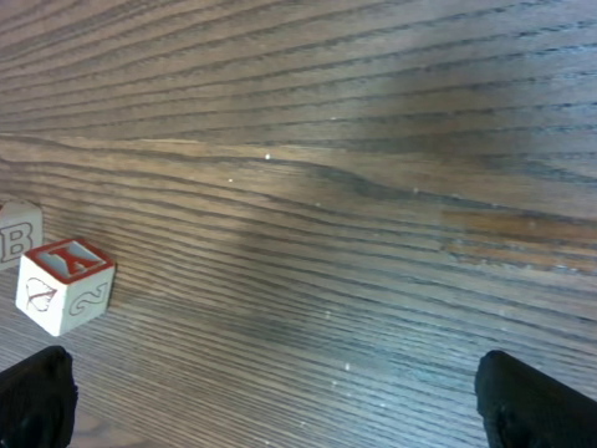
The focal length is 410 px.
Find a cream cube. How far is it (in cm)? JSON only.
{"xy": [66, 275], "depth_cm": 17.8}
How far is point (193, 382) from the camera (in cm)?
19.5
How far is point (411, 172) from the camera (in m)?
0.131
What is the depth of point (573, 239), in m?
0.117
